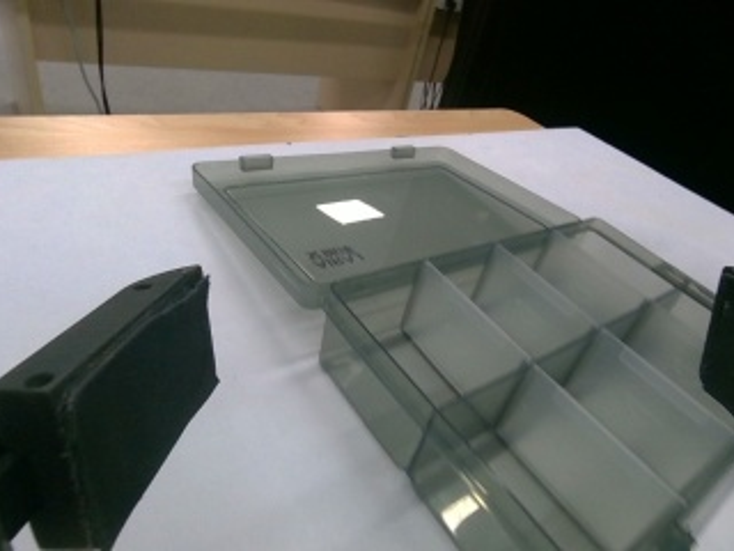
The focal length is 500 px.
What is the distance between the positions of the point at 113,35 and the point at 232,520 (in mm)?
1460

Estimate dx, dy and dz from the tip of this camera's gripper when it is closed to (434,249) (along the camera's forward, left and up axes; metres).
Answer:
(0.191, -0.023, 0.023)

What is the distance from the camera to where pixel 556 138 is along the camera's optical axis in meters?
0.54

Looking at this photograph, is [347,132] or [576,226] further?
[347,132]

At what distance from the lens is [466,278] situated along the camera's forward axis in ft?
0.81

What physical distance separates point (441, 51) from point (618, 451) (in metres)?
1.79

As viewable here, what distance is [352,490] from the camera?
17.2 centimetres

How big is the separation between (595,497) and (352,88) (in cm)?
183.9

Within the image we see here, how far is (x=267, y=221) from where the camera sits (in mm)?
289

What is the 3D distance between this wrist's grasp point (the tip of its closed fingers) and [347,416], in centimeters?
10.0

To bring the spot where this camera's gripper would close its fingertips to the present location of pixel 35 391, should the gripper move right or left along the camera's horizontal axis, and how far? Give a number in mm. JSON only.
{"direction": "left", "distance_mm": 53}

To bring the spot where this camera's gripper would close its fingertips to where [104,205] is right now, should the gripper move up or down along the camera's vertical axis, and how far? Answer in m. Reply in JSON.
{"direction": "up", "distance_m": 0.043}

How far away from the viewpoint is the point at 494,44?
135.2 centimetres

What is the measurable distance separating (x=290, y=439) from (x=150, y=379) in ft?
0.39

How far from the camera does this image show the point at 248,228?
0.25 m

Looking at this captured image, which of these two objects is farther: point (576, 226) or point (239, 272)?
point (576, 226)

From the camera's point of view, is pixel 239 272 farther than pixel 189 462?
Yes

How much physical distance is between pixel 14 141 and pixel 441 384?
0.32m

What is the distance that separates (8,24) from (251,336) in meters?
1.53

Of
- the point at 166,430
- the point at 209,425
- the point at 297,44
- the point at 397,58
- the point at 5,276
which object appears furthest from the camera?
the point at 397,58

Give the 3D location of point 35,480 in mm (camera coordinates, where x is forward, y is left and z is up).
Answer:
(58, 37, -23)

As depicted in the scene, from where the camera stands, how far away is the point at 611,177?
0.48 m

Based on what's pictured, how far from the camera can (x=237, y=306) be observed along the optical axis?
9.09 inches

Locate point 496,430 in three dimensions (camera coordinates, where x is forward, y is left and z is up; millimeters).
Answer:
(198, -53, -63)

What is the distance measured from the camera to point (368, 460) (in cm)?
18.2

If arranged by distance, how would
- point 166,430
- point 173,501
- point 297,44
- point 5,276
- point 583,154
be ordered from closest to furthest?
1. point 166,430
2. point 173,501
3. point 5,276
4. point 583,154
5. point 297,44

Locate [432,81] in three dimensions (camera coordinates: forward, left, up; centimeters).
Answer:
(177.4, -23.8, 70.0)
